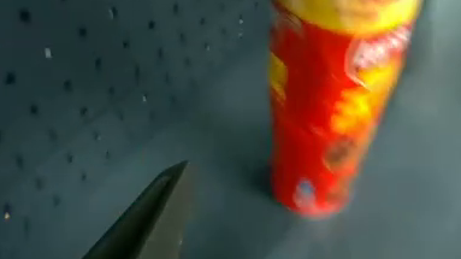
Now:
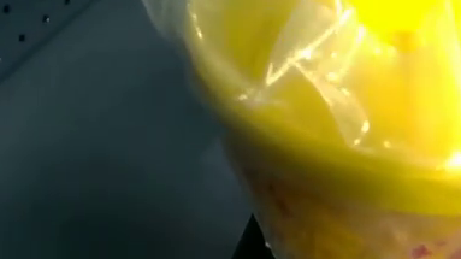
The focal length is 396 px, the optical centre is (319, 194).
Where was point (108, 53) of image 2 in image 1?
hidden
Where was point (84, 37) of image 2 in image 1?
hidden
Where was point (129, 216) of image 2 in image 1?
hidden
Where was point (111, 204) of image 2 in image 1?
hidden
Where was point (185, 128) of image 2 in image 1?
hidden
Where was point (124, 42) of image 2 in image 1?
hidden
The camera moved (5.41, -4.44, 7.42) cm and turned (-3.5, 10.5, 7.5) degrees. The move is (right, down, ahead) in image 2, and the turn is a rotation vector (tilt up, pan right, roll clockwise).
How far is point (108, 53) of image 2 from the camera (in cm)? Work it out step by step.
In image 1: hidden, so can't triangulate
Depth ≈ 31.4 cm
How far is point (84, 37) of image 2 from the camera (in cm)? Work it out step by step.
In image 1: hidden, so can't triangulate
Depth ≈ 31.8 cm
